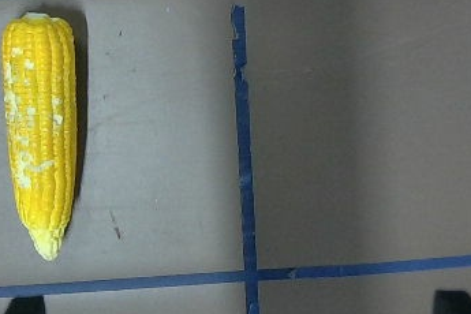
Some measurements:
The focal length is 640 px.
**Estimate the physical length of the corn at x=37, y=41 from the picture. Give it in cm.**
17.7

